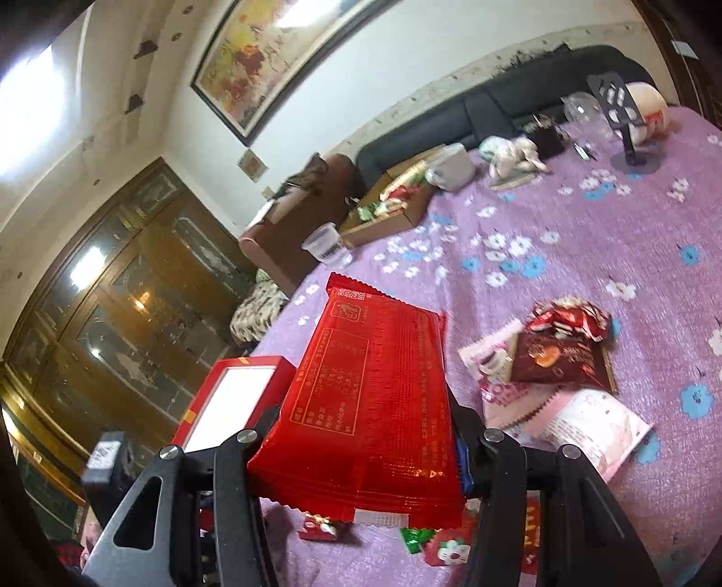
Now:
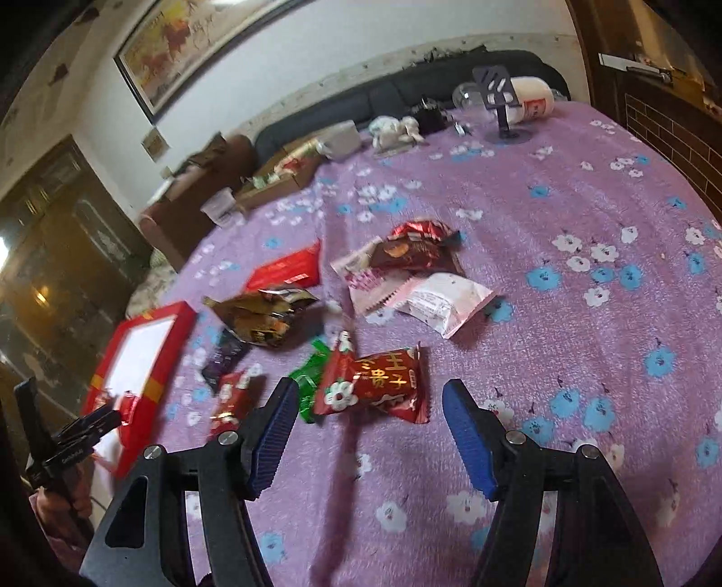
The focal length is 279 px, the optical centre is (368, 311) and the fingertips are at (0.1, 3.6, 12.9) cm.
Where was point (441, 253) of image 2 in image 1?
[595, 359]
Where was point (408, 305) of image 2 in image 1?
[551, 437]
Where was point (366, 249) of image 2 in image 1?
[504, 339]
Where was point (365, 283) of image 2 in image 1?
[503, 397]
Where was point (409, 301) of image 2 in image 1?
[554, 435]
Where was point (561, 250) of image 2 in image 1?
[716, 354]
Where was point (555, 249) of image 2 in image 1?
[711, 353]
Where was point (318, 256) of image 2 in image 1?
[444, 338]
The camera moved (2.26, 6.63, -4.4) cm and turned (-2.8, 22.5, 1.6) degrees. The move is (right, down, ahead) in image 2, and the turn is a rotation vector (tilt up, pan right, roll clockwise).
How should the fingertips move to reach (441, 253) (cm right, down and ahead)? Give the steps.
Same point in image 1: (595, 359)
Lens distortion: too large to triangulate
Depth ~ 21.9 cm
Right of the camera ~ 6.0 cm
Down from the camera ~ -4.7 cm
Offset = (right, down, depth) - fingertips = (6.0, -4.7, 21.9) - (0.1, 3.6, 12.9) = (5.9, -8.3, 9.0) cm
Would the fingertips close on that exact spot? no
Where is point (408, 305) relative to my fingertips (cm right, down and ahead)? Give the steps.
Same point in image 1: (551, 437)
Lens distortion: too large to triangulate
Depth ~ 19.7 cm
Right of the camera = (x - centre x) * depth / focal length = (408 - 368) * 19.7 / 279 = 2.8 cm
Down from the camera = (y - centre y) * depth / focal length = (305 - 311) * 19.7 / 279 = -0.4 cm
Offset = (right, down, depth) - fingertips = (2.8, -0.4, 19.7) - (0.1, 3.6, 12.9) = (2.7, -4.0, 6.8) cm
Would the fingertips close on that exact spot? no
